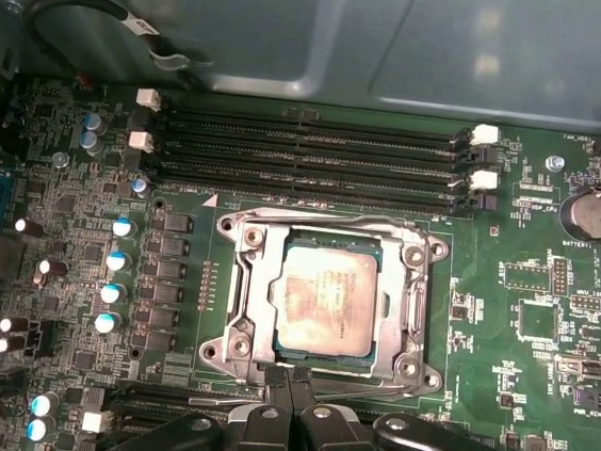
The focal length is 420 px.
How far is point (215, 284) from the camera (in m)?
0.186
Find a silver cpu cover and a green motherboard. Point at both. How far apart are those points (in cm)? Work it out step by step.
Silver cpu cover: pixel (320, 302), depth ≈ 17.6 cm
Green motherboard: pixel (516, 292), depth ≈ 18.3 cm
Difference across the image ≈ 8.7 cm
Depth difference = 18.3 - 17.6 = 0.7 cm
Straight-line distance = √(difference across the image² + depth difference²) = √(8.7² + 0.7²) = 8.7 cm
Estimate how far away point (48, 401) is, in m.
0.170
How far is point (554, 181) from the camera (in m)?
0.192
